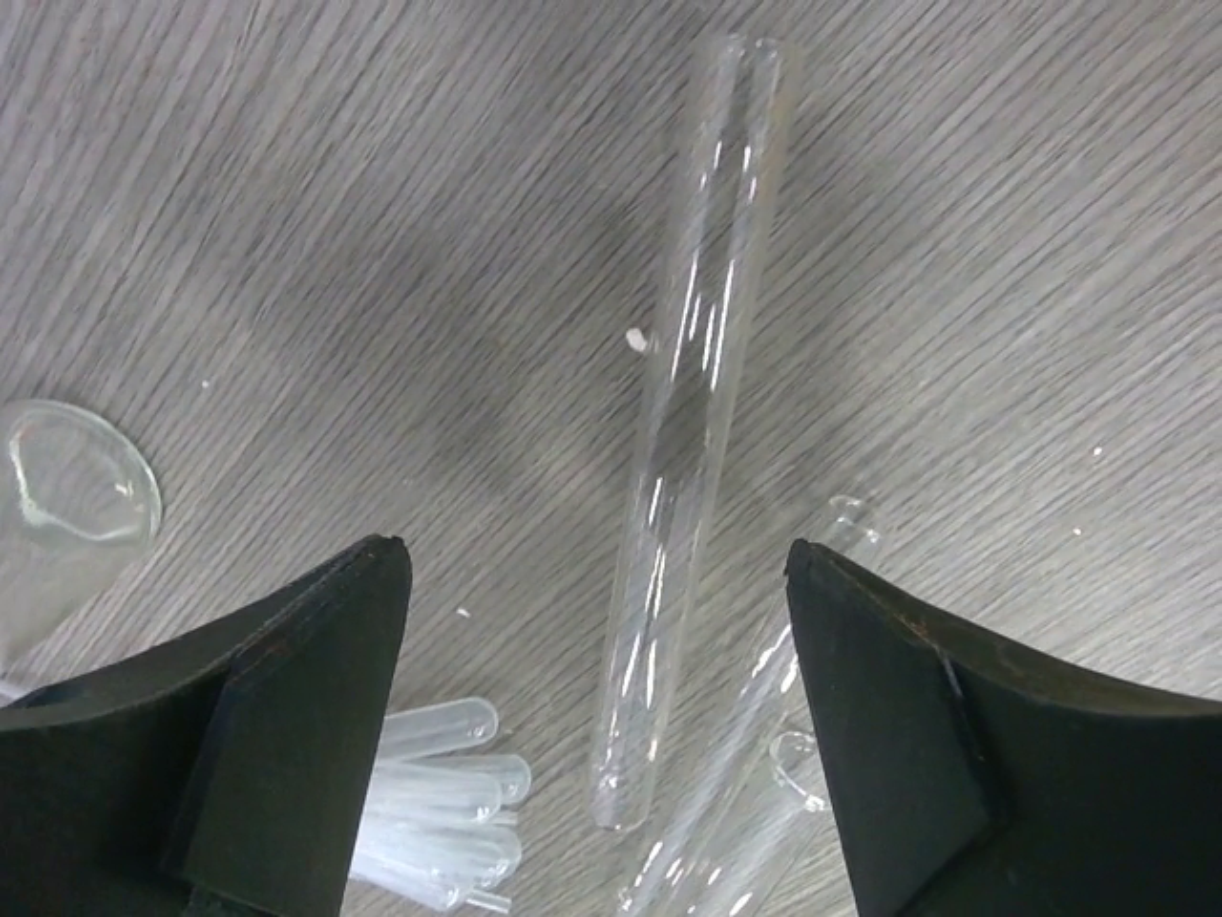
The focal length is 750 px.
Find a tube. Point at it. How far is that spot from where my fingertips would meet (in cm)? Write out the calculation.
Where the fingertips would meet: at (595, 554), depth ≈ 14.9 cm
Tube: at (739, 106), depth ≈ 13.2 cm
Forward = object depth − fingertip depth = 13.2 − 14.9 = -1.7 cm
Right of the fingertips ≈ 2.6 cm
Down from the fingertips ≈ -8.1 cm
Total distance = √(forward² + right² + down²) = √((-1.7)² + 2.6² + (-8.1)²) = 8.7 cm
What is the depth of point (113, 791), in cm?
6.0
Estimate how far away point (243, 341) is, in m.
0.160
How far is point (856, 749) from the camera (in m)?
0.109
